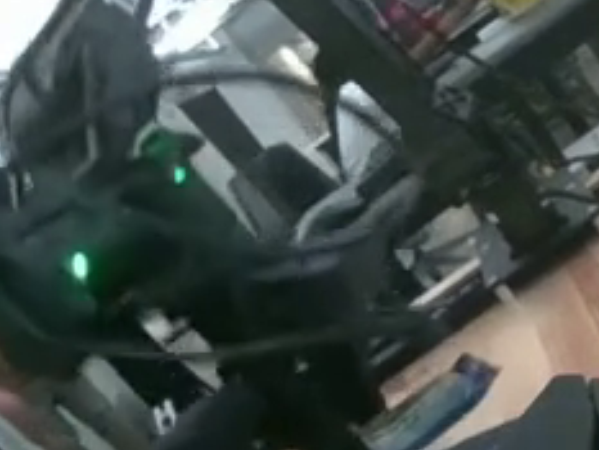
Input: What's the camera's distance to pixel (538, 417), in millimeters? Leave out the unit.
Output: 86
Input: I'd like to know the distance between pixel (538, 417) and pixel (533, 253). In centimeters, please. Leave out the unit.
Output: 67
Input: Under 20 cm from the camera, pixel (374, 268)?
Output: No.
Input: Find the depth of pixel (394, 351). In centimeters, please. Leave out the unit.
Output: 78
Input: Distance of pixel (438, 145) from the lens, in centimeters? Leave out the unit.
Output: 70
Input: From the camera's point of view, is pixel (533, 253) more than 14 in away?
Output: Yes.
